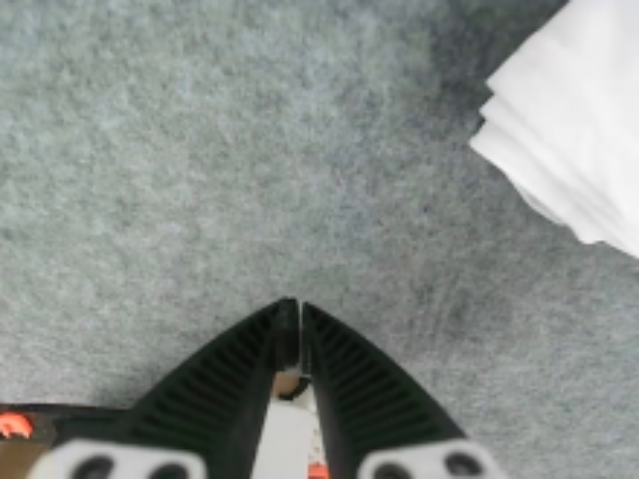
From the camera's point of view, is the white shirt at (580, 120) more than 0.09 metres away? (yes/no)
yes

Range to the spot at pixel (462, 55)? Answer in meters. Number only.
0.15

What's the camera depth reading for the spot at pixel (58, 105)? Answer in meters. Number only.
0.17

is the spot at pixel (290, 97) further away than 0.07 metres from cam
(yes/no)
yes

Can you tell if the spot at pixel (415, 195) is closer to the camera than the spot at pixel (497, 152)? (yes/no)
no

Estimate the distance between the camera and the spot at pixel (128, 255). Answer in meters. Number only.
0.21

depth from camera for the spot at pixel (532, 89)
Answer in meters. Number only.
0.13

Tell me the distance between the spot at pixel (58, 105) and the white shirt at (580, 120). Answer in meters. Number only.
0.18

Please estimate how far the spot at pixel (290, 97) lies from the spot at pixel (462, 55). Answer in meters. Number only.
0.06

